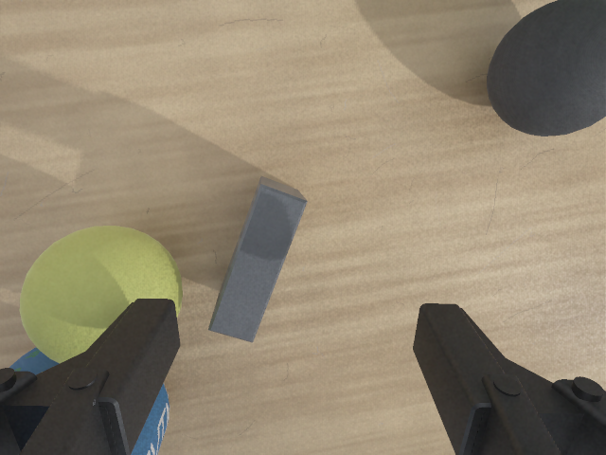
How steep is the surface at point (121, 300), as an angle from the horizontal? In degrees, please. 37
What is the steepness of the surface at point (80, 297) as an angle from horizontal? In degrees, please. 23
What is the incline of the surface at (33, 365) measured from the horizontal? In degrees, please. 90
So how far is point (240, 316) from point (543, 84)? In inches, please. 4.6
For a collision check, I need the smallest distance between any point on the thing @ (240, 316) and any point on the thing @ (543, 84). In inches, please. 2.9
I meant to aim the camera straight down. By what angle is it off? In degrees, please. 14
